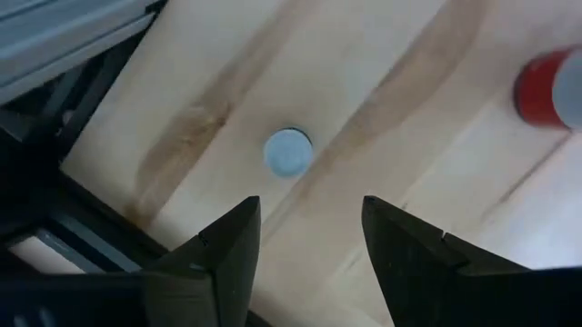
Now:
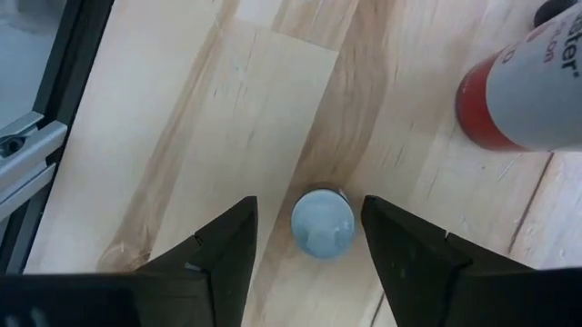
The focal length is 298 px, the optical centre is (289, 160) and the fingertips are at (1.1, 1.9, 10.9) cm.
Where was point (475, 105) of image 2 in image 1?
[539, 85]
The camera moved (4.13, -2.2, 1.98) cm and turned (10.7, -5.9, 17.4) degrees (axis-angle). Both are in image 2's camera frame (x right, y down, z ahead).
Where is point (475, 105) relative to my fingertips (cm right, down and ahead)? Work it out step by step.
In image 1: (539, 85)
Lens distortion: small
Without the rotation = (539, 85) rotated by (-10.7, 5.9, -17.4) degrees = (552, 60)
Parallax in x = 552 − 475 = 77 px
Pixels from centre = 552 − 289 = 263 px
Depth = (focal length × move right − pixels from centre × move ahead) ÷ parallax = (298 × 4.13 − 263 × 1.98) ÷ 77 = (1230.74 − 520.74) ÷ 77 = 710 ÷ 77 = 9.2 cm
Right of the camera = (x − centre x) × depth ÷ focal length = (475 − 289) × 9.2 ÷ 298 = 5.7 cm
Down from the camera = (y − centre y) × depth ÷ focal length = (105 − 160) × 9.2 ÷ 298 = -1.7 cm
Offset = (right, down, depth) − fingertips = (5.7, -1.7, 9.2) − (1.1, 1.9, 10.9) = (4.6, -3.6, -1.7) cm
Between the fingers? no
